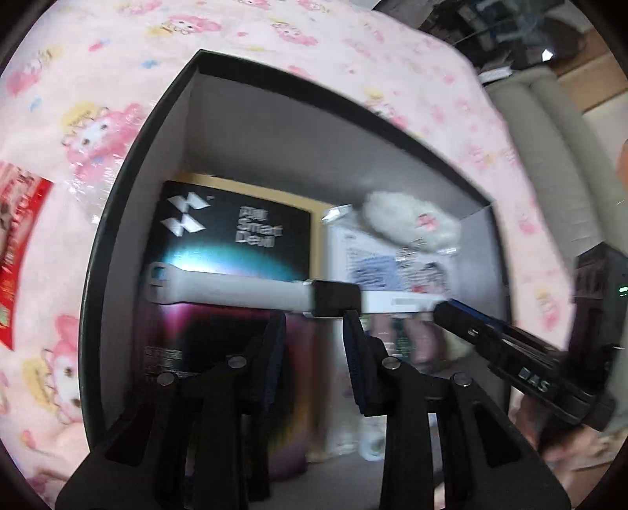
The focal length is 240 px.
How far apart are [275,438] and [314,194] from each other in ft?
0.596

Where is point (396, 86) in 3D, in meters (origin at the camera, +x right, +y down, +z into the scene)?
(0.161, -0.326, 0.359)

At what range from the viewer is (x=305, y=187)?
190mm

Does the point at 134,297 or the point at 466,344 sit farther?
the point at 466,344

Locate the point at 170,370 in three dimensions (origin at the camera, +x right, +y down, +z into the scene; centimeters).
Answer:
(-7.3, 5.8, 9.8)

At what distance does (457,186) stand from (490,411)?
0.197 meters

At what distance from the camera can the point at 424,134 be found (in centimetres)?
34.4

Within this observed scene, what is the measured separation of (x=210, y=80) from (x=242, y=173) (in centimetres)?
8.3

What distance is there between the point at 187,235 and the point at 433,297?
20.6cm

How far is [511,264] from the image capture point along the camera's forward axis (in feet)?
1.185

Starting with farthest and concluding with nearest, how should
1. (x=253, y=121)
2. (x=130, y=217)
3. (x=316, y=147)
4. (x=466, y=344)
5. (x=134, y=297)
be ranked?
(x=466, y=344)
(x=316, y=147)
(x=253, y=121)
(x=134, y=297)
(x=130, y=217)

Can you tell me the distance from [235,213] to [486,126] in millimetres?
726

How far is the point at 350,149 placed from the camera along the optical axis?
0.508 feet

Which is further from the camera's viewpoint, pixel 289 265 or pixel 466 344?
pixel 466 344

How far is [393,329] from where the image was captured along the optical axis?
159 mm

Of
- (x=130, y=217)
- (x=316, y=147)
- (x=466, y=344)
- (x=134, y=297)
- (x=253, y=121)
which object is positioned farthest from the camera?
(x=466, y=344)

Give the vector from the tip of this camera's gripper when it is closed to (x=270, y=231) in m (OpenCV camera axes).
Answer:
(-0.025, -0.050, 0.014)

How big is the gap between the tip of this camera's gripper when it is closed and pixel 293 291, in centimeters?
1.9

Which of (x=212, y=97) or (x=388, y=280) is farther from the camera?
(x=388, y=280)

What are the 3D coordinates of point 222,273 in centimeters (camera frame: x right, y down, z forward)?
(-4.8, 0.9, 12.4)

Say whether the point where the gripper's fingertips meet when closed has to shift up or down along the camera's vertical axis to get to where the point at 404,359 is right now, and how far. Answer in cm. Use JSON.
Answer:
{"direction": "down", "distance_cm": 3.9}

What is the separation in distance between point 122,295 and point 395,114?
400 mm

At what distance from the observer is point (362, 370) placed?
7.7 centimetres

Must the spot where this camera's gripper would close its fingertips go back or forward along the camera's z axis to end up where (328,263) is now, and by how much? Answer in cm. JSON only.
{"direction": "forward", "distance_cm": 3.5}

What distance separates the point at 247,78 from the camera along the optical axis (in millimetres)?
102

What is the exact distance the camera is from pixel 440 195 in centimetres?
19.9

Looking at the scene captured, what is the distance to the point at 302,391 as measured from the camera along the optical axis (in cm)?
12.7
